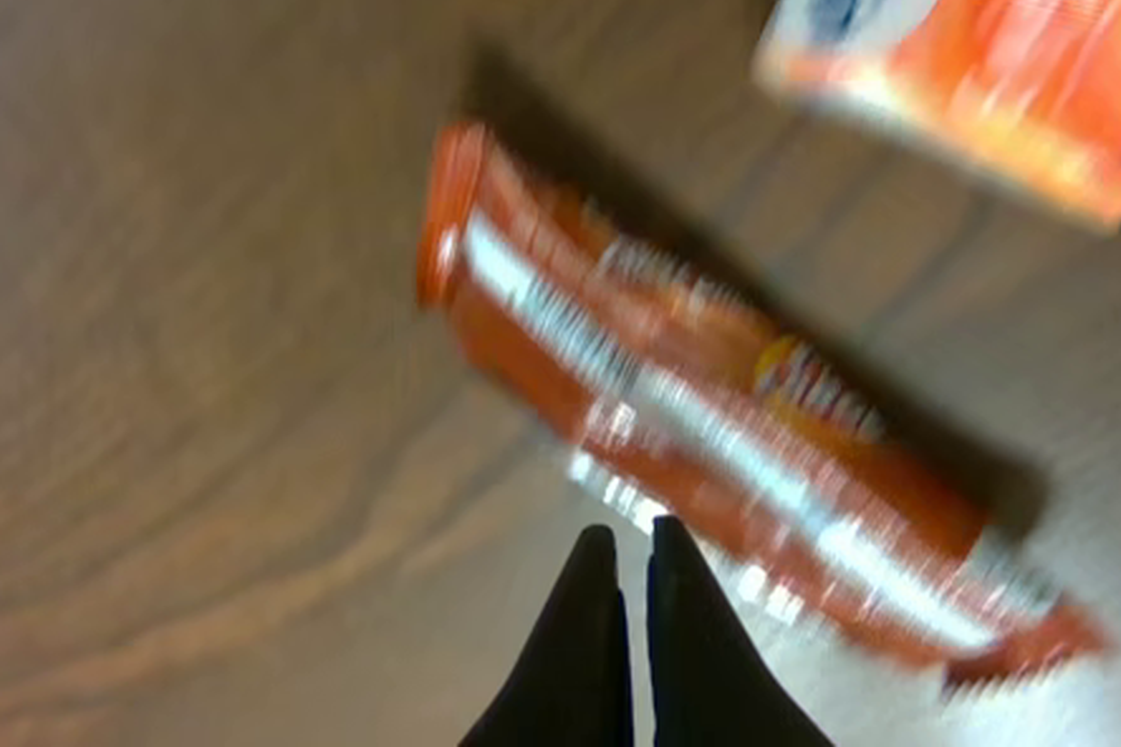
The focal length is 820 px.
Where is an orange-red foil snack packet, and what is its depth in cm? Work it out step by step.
Pixel: (705, 415)
Edges: (427, 225), (1053, 665)
Apparent size = √((1053 − 427)² + (665 − 225)²) = 765 px
True size ≈ 17.4 cm
Distance from the camera = focal length × true size ÷ apparent size = 820 × 17.4 ÷ 765 = 18.7 cm
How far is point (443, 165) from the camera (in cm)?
18.5
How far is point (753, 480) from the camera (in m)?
0.181
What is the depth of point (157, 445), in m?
0.253
